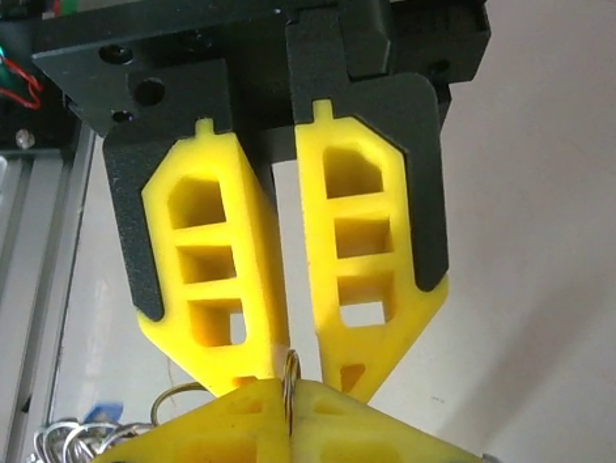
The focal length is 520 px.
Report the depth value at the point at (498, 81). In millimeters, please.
434 mm
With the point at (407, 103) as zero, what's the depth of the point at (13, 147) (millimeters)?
267 mm
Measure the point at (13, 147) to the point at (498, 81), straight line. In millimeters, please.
387 mm
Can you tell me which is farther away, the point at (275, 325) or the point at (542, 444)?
the point at (542, 444)
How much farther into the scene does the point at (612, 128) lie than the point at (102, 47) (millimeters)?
315 mm
